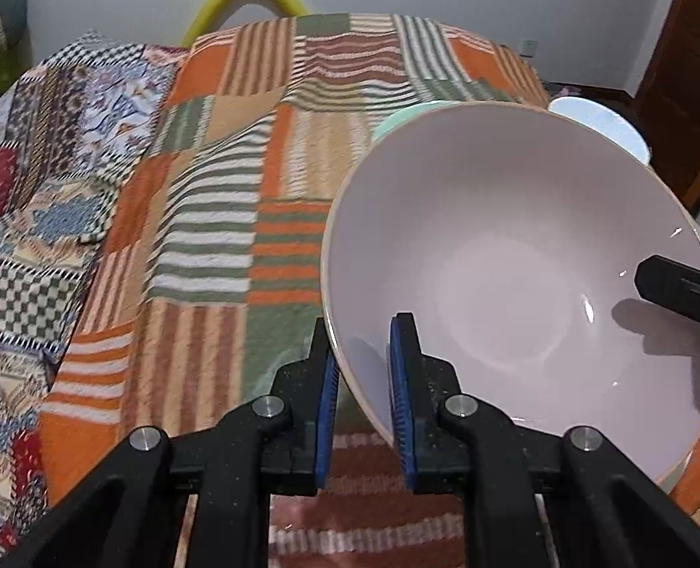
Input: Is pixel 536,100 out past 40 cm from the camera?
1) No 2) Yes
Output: 2) Yes
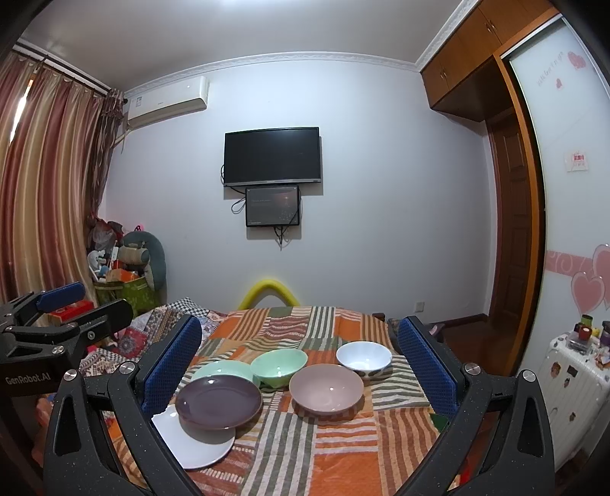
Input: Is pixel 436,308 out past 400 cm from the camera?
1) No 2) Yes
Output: 1) No
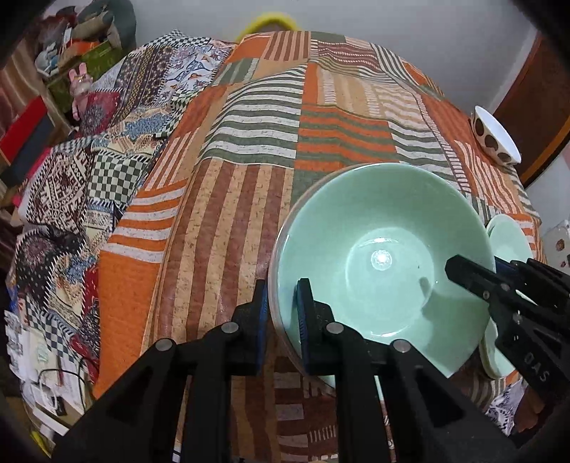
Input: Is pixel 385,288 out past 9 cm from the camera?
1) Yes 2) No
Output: 1) Yes
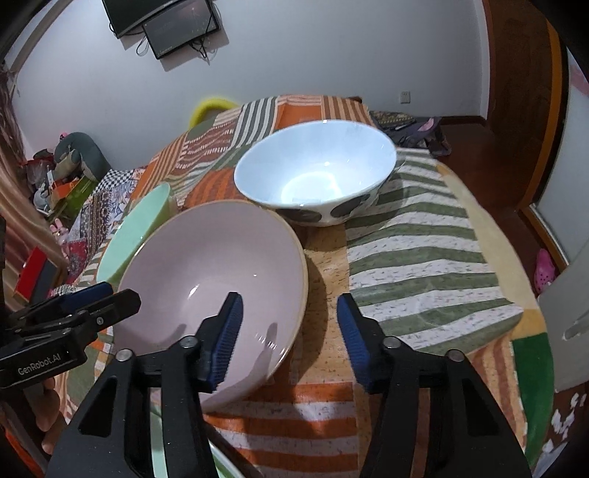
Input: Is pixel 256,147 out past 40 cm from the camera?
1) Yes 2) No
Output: 2) No
